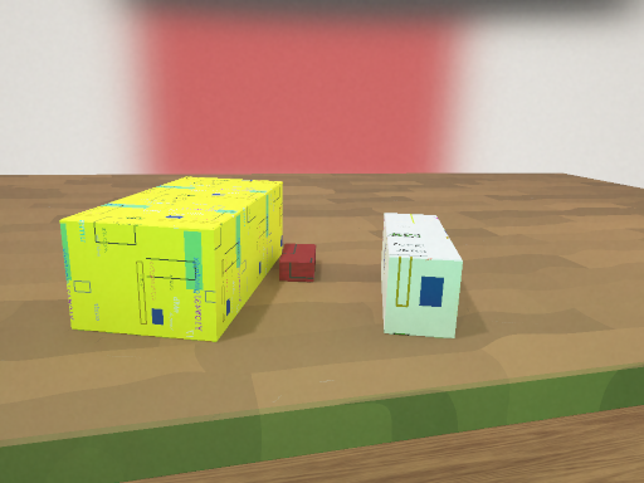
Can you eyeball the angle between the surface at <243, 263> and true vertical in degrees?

0

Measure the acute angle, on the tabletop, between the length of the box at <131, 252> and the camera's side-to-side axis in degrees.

83

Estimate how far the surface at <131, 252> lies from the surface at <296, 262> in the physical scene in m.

0.145

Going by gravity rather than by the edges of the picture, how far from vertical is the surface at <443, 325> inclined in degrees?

0

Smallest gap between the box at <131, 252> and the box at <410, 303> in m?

0.096

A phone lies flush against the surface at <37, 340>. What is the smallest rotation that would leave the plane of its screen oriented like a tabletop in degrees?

0

